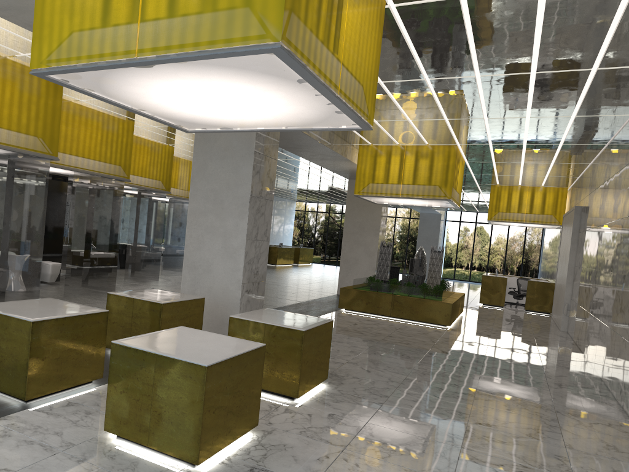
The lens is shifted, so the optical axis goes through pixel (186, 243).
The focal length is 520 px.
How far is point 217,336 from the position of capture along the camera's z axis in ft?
22.5

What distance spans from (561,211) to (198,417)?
2553 centimetres

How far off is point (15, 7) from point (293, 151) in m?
11.9

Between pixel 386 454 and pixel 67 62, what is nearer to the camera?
pixel 67 62

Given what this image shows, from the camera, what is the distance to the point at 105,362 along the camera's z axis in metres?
9.35

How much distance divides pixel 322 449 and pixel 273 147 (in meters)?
7.91

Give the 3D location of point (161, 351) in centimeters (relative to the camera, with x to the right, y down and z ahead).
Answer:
(-29, 119, 578)

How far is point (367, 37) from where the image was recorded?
6637mm

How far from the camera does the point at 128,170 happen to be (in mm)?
17810

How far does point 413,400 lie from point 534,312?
20.1 metres

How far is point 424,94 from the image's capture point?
37.8 ft

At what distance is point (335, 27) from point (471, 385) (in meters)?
7.81

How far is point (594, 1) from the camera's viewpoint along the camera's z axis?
6.70m

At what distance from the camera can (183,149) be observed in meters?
23.5

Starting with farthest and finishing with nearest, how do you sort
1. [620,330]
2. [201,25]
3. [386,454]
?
[620,330], [386,454], [201,25]

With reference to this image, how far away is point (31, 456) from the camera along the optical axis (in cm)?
549

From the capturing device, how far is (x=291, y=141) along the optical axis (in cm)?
1569

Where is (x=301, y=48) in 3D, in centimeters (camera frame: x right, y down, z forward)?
(105, -179, 479)

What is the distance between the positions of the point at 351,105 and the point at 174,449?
446 centimetres

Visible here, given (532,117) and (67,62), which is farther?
(532,117)

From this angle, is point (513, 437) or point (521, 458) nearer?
point (521, 458)

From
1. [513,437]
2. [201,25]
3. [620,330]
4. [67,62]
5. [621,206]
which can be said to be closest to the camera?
[201,25]

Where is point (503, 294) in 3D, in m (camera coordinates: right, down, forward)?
(15.12, 2.42, 25.07)
